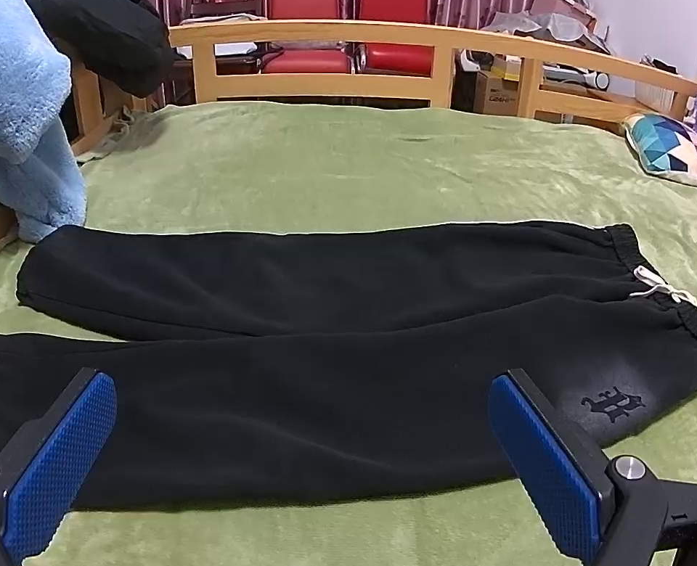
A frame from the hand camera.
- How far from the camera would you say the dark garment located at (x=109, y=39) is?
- about 0.672 meters
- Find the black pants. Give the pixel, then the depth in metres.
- (x=311, y=365), 0.453 meters
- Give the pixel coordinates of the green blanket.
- (x=346, y=160)
